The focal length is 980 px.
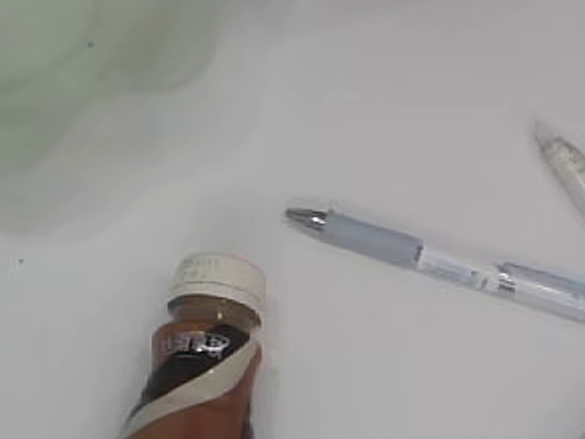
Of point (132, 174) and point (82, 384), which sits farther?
point (132, 174)

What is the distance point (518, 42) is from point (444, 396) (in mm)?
170

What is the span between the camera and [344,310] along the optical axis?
387mm

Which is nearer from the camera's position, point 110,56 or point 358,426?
point 358,426

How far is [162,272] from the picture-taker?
389 mm

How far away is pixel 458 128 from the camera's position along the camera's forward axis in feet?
1.39

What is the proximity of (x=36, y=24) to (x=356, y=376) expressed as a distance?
196 mm

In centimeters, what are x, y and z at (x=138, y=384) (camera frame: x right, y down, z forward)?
(-5.7, 6.1, 37.1)

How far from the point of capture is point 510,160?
1.377 feet

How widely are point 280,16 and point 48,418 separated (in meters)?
0.20

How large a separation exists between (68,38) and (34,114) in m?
0.04

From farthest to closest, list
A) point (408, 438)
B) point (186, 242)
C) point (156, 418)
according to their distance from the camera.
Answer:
point (186, 242) → point (408, 438) → point (156, 418)

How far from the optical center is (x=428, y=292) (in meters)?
0.39

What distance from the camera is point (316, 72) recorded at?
0.43 metres

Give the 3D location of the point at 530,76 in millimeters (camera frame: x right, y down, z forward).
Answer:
(106, -64, 438)

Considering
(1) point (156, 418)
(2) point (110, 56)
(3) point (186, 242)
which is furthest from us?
(2) point (110, 56)

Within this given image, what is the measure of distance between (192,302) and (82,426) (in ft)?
0.21

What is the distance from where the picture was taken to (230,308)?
1.122 ft

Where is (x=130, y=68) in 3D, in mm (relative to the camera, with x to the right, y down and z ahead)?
(-66, -62, 425)

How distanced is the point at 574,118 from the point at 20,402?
25.6cm

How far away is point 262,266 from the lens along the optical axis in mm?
393

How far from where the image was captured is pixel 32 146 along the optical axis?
40.7 centimetres
